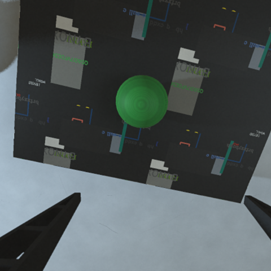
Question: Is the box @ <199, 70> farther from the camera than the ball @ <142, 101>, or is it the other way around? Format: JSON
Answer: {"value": "box"}

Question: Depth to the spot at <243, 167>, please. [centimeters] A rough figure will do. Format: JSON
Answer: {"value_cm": 17}

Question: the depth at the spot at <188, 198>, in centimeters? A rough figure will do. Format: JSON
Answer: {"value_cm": 27}

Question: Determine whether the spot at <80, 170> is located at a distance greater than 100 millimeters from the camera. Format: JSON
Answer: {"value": true}

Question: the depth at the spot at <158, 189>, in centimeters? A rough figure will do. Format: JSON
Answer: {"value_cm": 27}

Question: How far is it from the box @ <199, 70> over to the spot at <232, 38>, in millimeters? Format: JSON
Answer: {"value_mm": 35}

